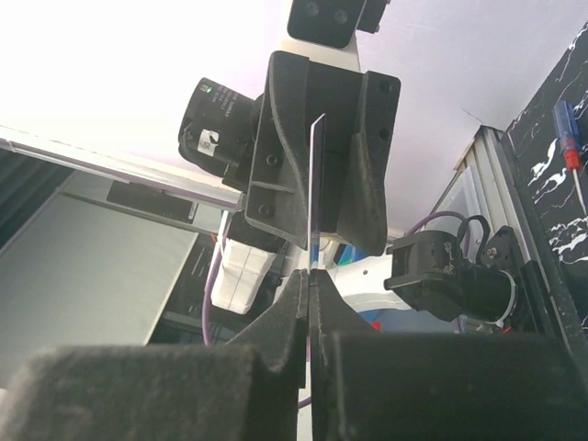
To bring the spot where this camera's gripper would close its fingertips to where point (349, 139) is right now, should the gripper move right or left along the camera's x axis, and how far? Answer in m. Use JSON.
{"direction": "right", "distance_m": 0.033}

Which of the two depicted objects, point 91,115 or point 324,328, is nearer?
point 324,328

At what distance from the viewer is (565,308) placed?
375mm

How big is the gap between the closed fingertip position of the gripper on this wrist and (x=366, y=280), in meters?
0.327

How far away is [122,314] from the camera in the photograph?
290.6 cm

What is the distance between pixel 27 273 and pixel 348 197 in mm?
3372

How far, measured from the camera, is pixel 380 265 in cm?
45.4

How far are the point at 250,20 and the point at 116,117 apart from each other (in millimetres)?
318

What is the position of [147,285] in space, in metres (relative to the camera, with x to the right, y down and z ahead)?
(-1.098, 0.489, 3.052)

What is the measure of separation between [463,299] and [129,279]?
3014 mm

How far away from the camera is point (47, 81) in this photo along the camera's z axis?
71.0 cm

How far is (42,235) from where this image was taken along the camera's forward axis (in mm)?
3118

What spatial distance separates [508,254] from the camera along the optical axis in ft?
1.562

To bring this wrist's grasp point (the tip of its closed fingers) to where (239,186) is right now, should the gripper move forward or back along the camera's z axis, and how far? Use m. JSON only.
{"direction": "forward", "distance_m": 0.196}

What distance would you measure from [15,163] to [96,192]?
2.048 feet

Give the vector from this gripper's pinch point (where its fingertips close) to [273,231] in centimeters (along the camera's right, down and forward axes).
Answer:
(-1.2, -1.3, 7.2)

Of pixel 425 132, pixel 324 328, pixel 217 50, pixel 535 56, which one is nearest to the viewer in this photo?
pixel 324 328

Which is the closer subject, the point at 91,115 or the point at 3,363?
the point at 91,115

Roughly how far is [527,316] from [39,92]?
83.9 cm

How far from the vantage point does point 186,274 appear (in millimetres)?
3164

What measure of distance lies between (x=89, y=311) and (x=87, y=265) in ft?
1.228

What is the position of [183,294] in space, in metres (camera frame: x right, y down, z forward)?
(-0.840, 0.566, 3.082)

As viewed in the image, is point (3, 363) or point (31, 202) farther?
point (31, 202)

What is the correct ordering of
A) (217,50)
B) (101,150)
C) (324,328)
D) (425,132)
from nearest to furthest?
(324,328)
(217,50)
(425,132)
(101,150)

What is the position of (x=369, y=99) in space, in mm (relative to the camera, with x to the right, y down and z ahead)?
(44, -70, 229)

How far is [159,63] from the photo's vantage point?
25.47 inches

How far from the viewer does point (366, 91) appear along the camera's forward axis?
0.758 feet
